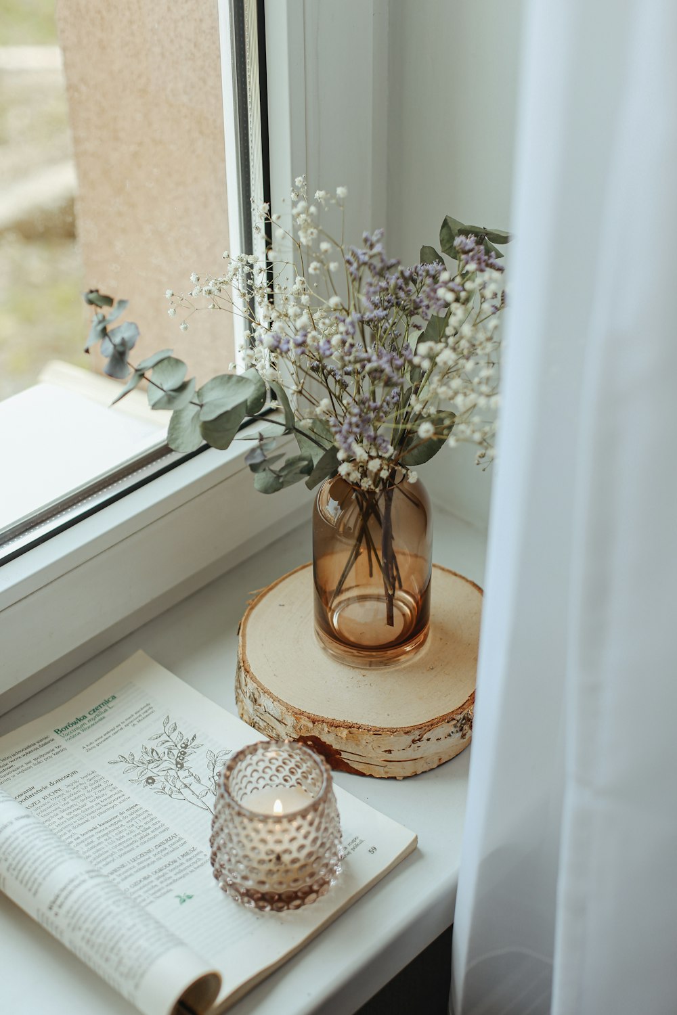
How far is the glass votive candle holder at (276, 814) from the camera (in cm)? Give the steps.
Opposite edges: (276, 741), (276, 911)
Physical size ~ 13.5 cm
Size in the image = 911 - 741 = 170 px
Focal length ~ 940 px
Distance = focal length * physical size / size in the image = 940 * 13.5 / 170 = 74.6 cm
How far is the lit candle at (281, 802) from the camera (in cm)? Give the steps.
Opposite edges: (241, 800), (312, 800)
Physical size ~ 5.8 cm
Size in the image = 312 - 241 = 71 px
Distance = focal length * physical size / size in the image = 940 * 5.8 / 71 = 76.8 cm
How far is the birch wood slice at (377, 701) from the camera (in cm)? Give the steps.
Opposite edges: (235, 672), (477, 671)
Physical size ~ 23.1 cm
Size in the image = sqrt((477 - 235)**2 + (672 - 671)**2) = 242 px
Distance = focal length * physical size / size in the image = 940 * 23.1 / 242 = 89.7 cm
